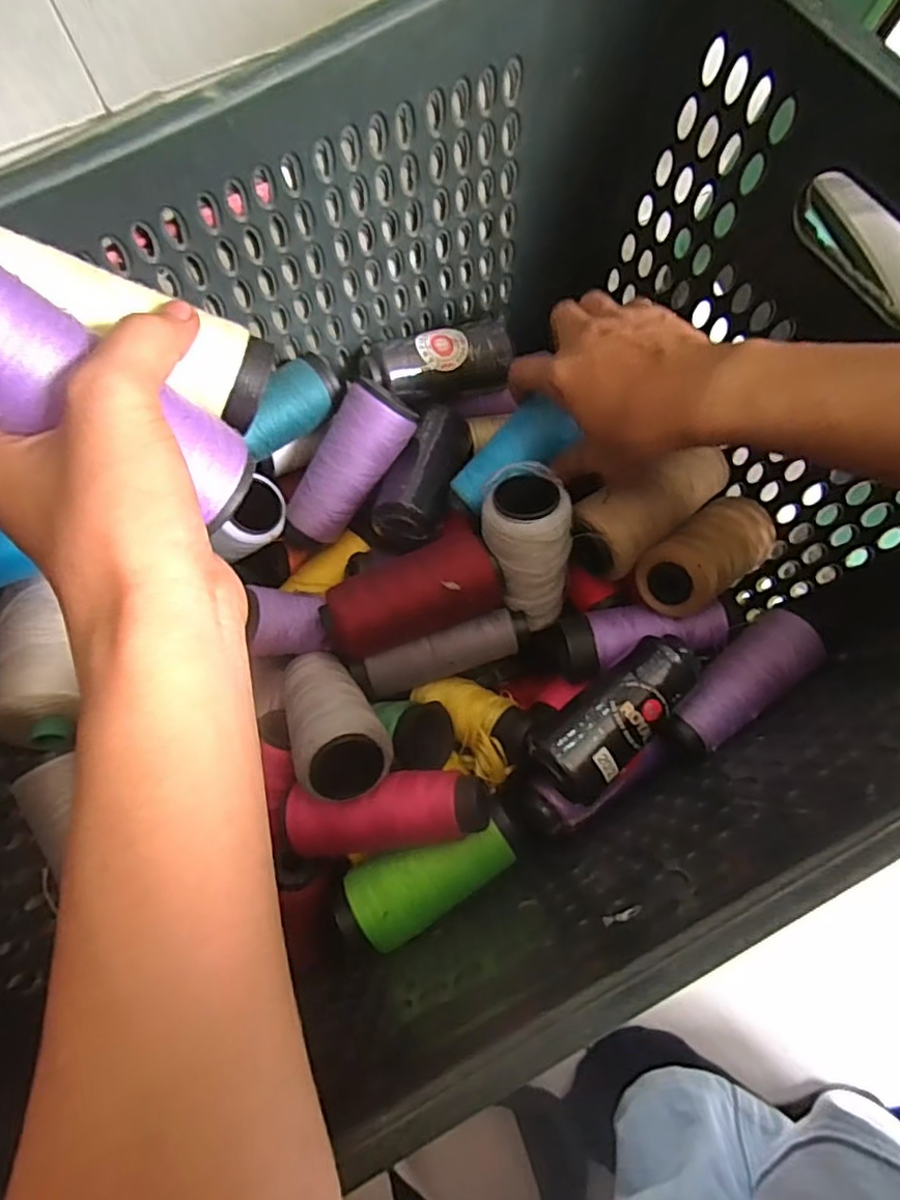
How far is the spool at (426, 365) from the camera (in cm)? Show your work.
Edges: (360, 376), (510, 341)
Actual size ≈ 11.3 cm
Size in the image = √((510 − 360)² + (376 − 341)²) = 154 px
Focal length ≈ 640 px
Depth = focal length × actual size ÷ size in the image = 640 × 11.3 ÷ 154 = 47.0 cm
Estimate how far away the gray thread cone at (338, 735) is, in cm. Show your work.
Edges: (329, 654), (329, 800)
Actual size ≈ 8.8 cm
Size in the image = 800 − 654 = 146 px
Depth = focal length × actual size ÷ size in the image = 640 × 8.8 ÷ 146 = 38.6 cm
